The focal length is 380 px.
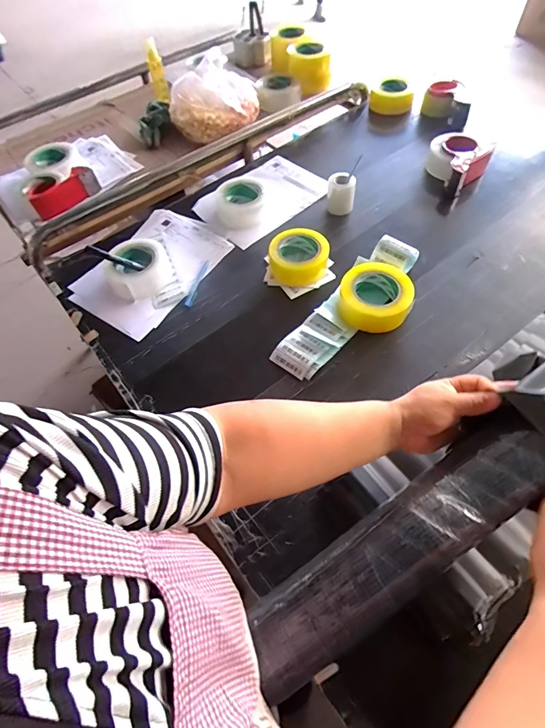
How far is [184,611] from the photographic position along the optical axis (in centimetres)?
24.7

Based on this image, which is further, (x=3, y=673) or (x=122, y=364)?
(x=122, y=364)

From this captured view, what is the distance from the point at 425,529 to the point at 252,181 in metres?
0.773

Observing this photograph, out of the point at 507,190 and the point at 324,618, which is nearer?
the point at 324,618

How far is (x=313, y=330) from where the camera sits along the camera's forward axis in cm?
67.4

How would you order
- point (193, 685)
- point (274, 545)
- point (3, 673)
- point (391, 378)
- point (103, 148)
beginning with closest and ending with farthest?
point (3, 673), point (193, 685), point (274, 545), point (391, 378), point (103, 148)

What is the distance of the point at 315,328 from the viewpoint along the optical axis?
675 mm

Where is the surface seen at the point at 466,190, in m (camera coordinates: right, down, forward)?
(0.462, -0.413, 0.902)

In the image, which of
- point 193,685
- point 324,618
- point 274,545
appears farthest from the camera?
point 274,545

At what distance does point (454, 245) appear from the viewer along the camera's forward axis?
777 mm

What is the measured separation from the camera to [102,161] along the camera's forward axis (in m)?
0.939

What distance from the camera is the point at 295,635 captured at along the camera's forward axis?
0.382 meters

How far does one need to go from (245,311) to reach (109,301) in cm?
29.0

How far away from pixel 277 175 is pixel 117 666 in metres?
0.954

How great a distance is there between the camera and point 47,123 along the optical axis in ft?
3.502

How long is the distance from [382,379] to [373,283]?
18.2cm

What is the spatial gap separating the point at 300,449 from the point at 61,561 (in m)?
0.238

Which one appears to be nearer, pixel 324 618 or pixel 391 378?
pixel 324 618

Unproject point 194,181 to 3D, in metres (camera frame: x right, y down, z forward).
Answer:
(-0.194, -0.455, 0.943)

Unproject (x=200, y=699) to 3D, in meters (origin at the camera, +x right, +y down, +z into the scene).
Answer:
(-0.044, 0.205, 0.232)

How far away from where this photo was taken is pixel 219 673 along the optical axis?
255mm

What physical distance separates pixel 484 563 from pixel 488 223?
0.676m

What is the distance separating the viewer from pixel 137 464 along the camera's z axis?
0.288m
